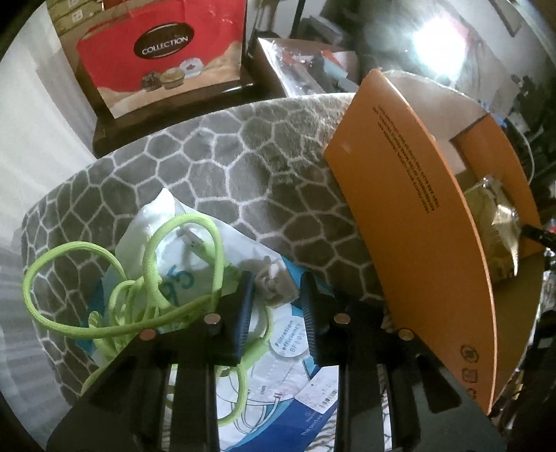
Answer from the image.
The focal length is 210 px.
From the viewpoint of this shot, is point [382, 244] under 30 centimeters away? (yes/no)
Yes.

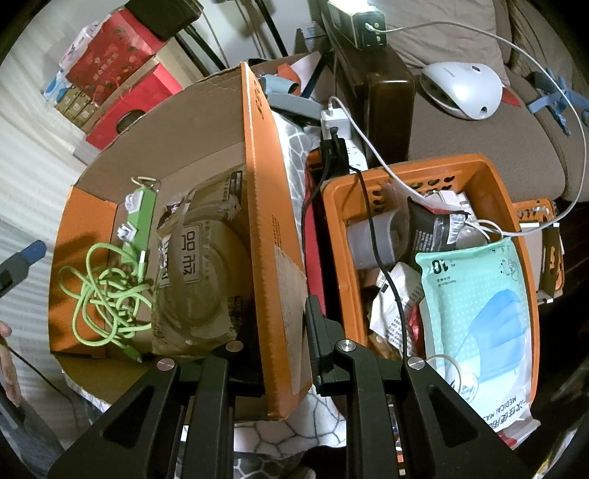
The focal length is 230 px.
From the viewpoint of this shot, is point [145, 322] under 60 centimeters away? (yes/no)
Yes.

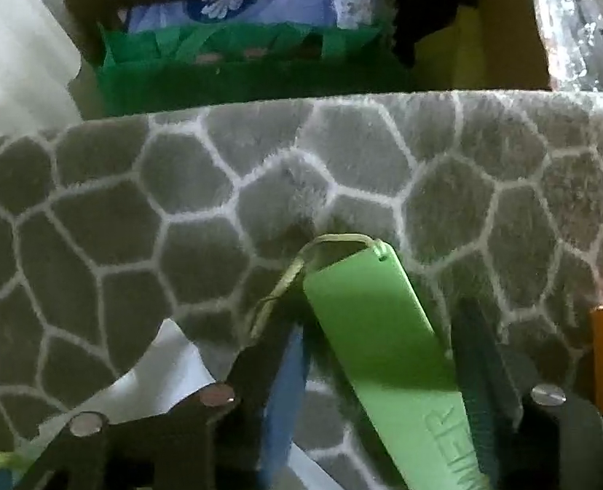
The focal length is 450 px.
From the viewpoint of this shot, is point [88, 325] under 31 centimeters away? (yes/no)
Yes.

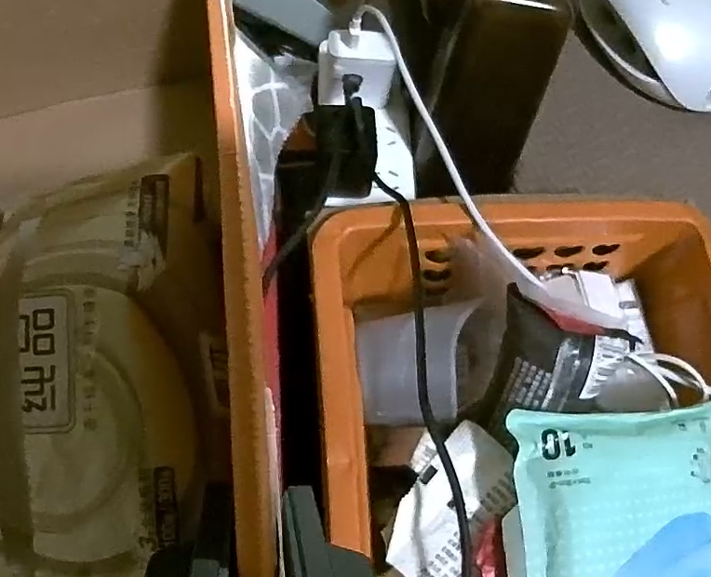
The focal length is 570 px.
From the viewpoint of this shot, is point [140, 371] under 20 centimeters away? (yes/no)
Yes.

